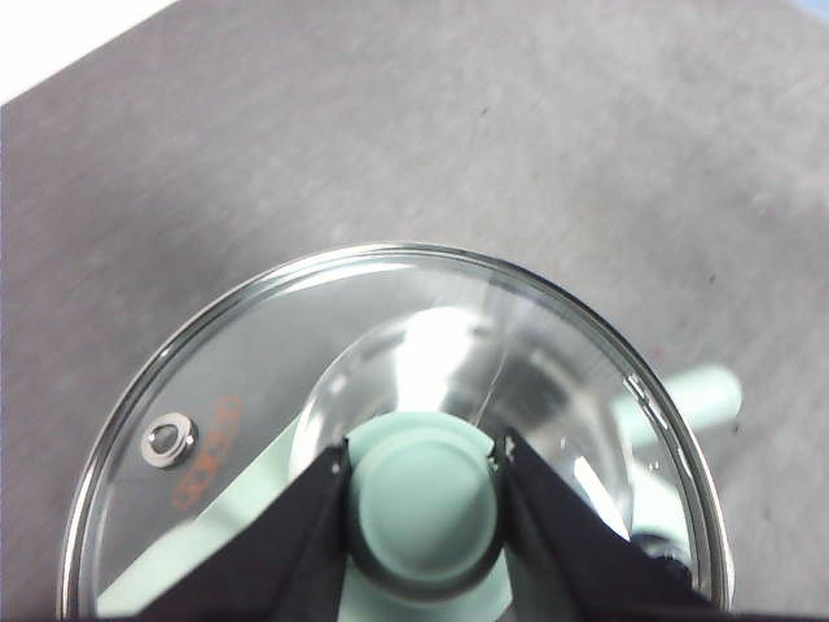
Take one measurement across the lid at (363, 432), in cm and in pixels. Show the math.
Real span: about 14.6 cm
Edge pixels: (102, 432), (688, 432)
Span in pixels = 688 - 102 = 586 px
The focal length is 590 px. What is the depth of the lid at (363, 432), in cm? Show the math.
Distance from the camera = focal length * real span / span in pixels = 590 * 14.6 / 586 = 14.7 cm
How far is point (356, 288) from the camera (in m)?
0.166
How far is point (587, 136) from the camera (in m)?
0.531
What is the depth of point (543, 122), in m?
0.533
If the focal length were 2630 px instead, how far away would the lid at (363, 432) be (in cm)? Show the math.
Distance from the camera = focal length * real span / span in pixels = 2630 * 14.6 / 586 = 65.5 cm
